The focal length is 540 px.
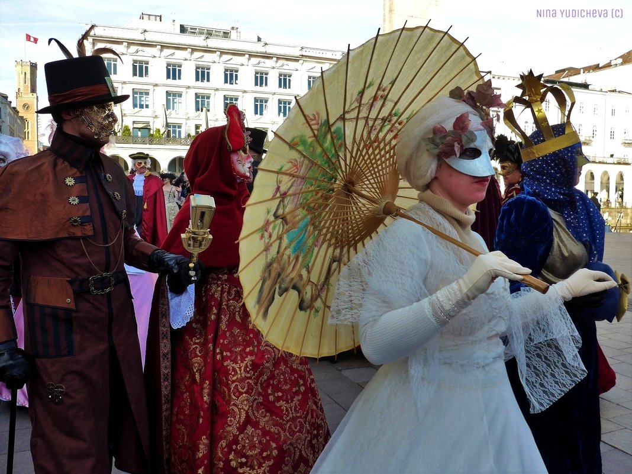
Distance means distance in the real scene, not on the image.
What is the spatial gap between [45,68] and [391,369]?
6.02 ft

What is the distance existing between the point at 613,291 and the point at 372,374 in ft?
8.75

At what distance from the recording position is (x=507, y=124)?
8.96ft

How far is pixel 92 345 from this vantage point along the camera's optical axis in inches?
86.5

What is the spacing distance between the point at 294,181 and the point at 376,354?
611mm

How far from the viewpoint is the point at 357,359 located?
521cm

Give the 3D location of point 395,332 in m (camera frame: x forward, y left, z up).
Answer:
(1.49, -0.22, -0.26)

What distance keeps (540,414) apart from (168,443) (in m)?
1.80

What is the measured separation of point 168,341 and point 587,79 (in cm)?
6852

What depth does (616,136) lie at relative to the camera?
5972 centimetres

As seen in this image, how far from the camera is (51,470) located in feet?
6.86

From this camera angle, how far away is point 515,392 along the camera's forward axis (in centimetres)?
265

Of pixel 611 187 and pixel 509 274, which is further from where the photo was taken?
pixel 611 187

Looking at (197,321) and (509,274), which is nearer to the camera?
(509,274)

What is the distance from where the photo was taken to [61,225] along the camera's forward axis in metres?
2.14

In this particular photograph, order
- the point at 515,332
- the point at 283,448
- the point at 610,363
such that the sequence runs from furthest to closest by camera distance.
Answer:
the point at 610,363 > the point at 283,448 > the point at 515,332

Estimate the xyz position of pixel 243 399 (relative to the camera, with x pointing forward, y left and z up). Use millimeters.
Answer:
(2510, 338, -760)

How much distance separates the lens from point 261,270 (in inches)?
68.9

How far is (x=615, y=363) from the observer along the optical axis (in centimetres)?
518

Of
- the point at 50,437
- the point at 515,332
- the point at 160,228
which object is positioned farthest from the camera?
the point at 160,228

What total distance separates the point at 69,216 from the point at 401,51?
144 centimetres

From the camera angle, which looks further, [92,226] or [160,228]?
[160,228]

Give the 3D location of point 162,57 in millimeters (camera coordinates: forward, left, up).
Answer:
(43375, 12392, 14517)
